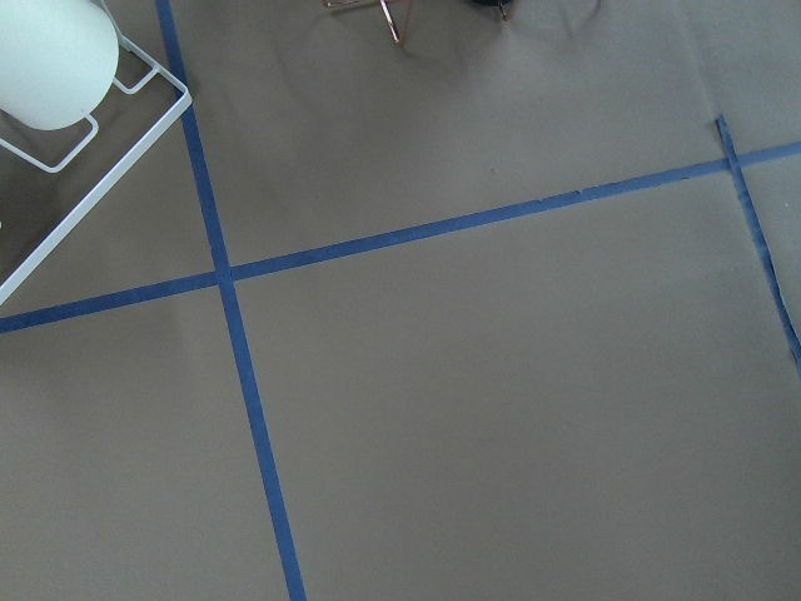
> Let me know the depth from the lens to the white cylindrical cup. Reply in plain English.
Looking through the camera, the white cylindrical cup is about 28 centimeters away.
